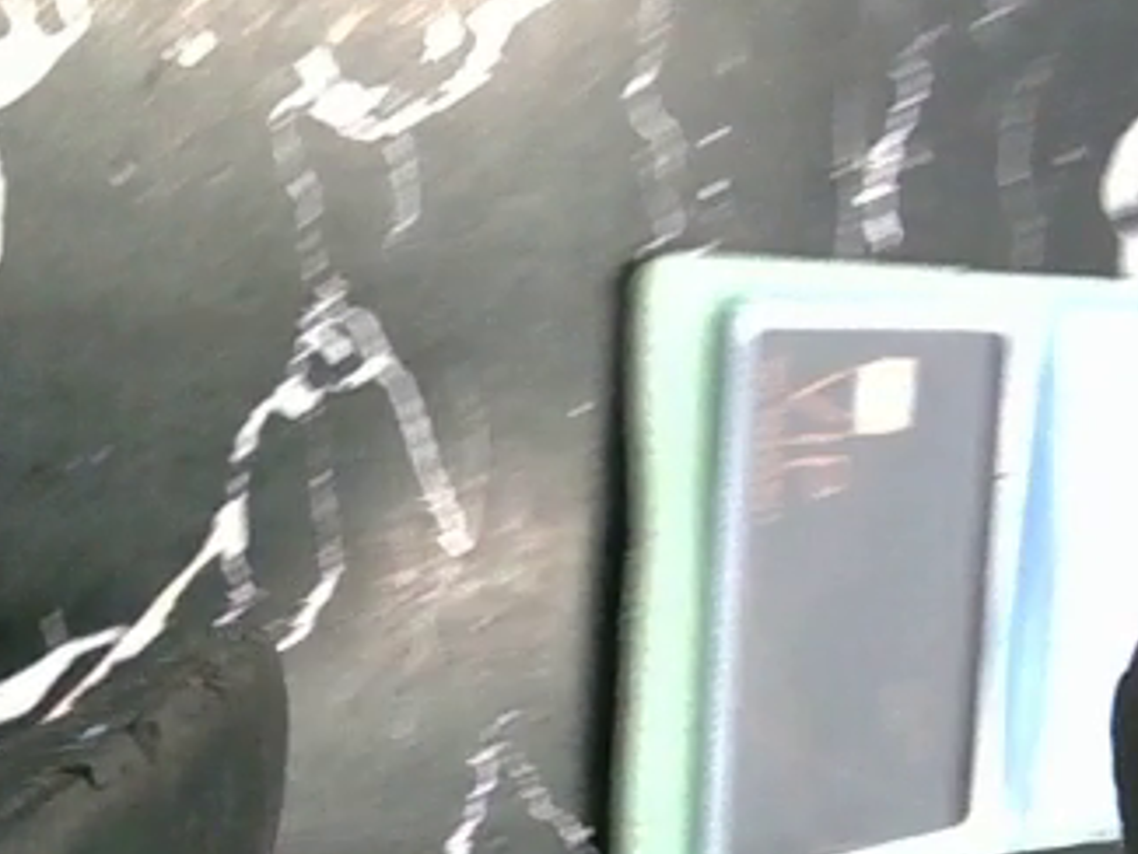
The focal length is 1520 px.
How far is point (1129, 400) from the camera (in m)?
0.27
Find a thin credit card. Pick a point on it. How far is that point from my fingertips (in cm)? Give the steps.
Where the fingertips would meet: pixel (694, 667), depth ≈ 14.9 cm
Thin credit card: pixel (863, 404), depth ≈ 23.4 cm
Forward = object depth − fingertip depth = 23.4 − 14.9 = 8.5 cm
Right of the fingertips ≈ 2.5 cm
Down from the fingertips ≈ -3.0 cm
Total distance = √(forward² + right² + down²) = √(8.5² + 2.5² + (-3.0)²) = 9.4 cm
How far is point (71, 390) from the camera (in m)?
0.18
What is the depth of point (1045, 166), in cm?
25.5
